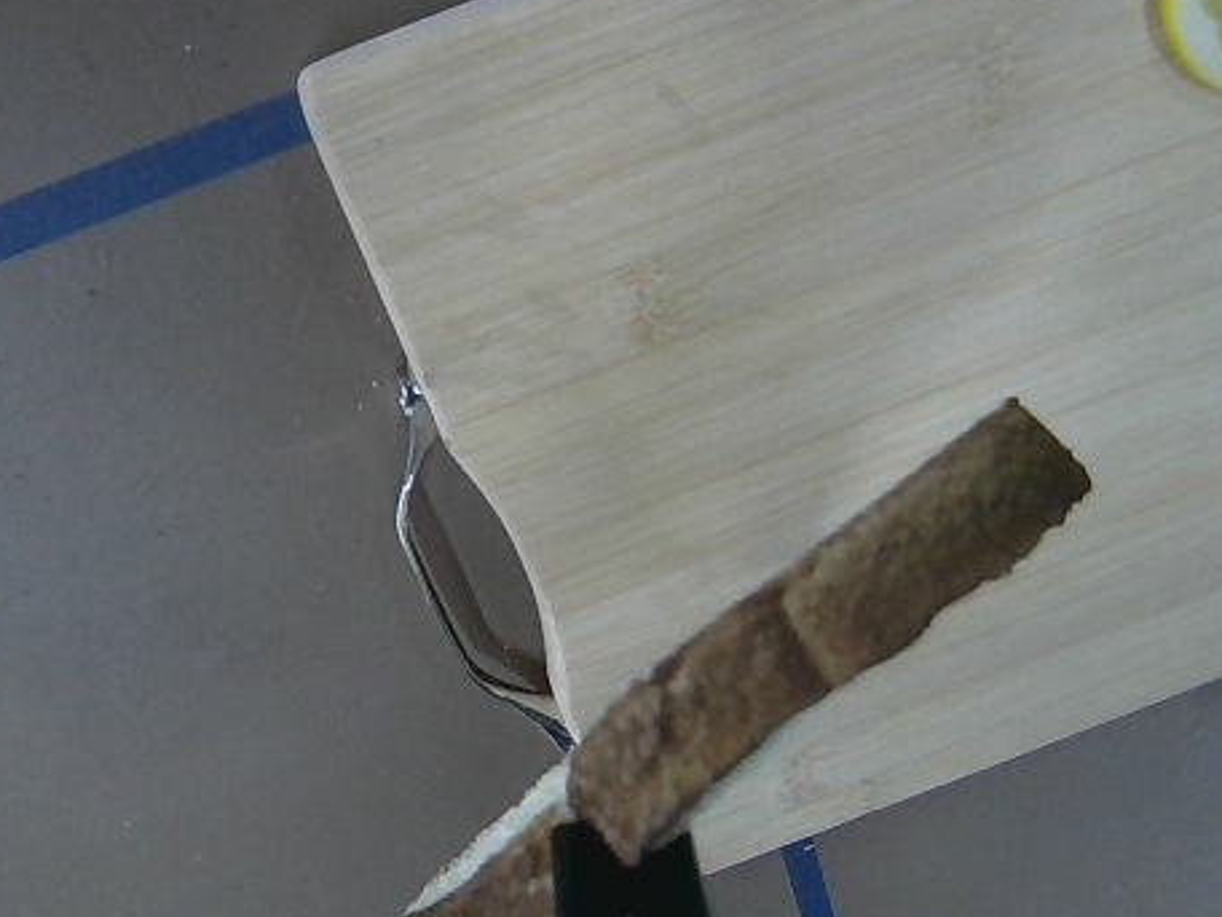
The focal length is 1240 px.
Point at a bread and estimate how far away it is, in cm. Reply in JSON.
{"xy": [979, 505], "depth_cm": 14.5}
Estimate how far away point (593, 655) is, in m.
0.292
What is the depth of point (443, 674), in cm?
30.6
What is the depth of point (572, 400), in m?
0.254
